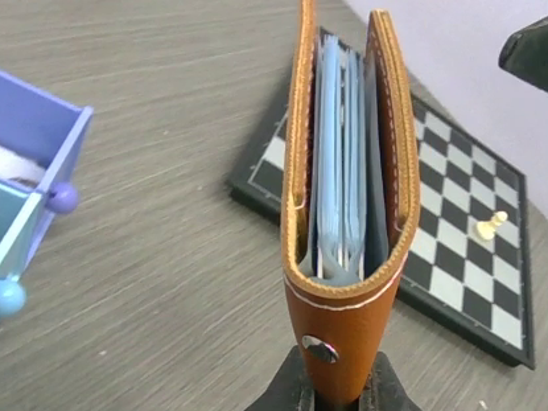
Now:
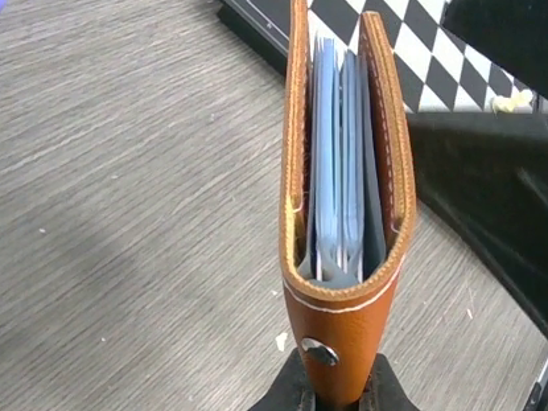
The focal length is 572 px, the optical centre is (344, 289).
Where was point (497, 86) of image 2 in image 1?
[478, 214]
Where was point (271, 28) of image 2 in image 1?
[269, 197]
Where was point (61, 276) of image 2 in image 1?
[117, 384]
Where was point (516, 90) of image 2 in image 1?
[494, 215]
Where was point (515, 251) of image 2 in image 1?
moved
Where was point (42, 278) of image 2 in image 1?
[103, 386]
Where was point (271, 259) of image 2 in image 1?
hidden
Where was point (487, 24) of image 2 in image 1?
moved
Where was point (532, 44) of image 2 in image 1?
moved
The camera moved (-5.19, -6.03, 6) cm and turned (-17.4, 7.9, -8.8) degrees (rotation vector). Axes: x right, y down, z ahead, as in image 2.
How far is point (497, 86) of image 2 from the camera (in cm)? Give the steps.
Same point in image 1: (478, 214)
Lens distortion: small
With the camera's turn undone = (478, 214) rotated by (17.4, -7.9, 8.8) degrees = (429, 46)
Shift in x = 429 - 497 = -68 px
Pixels from centre = 429 - 344 = 85 px
Depth = (focal length · move right - pixels from centre · move ahead) / shift = (572 · (-5.19) - 85 · 6) / (-68) = (-2968.68 - 510) / (-68) = -3478.68 / (-68) = 51.2 cm
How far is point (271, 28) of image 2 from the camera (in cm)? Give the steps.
Same point in image 1: (269, 197)
Lens distortion: small
With the camera's turn undone = (269, 197) rotated by (17.4, -7.9, 8.8) degrees = (206, -21)
Shift in x = 206 - 271 = -65 px
Pixels from centre = 206 - 344 = -138 px
Depth = (focal length · move right - pixels from centre · move ahead) / shift = (572 · (-5.19) - (-138) · 6) / (-65) = (-2968.68 - (-828)) / (-65) = -2140.68 / (-65) = 32.9 cm
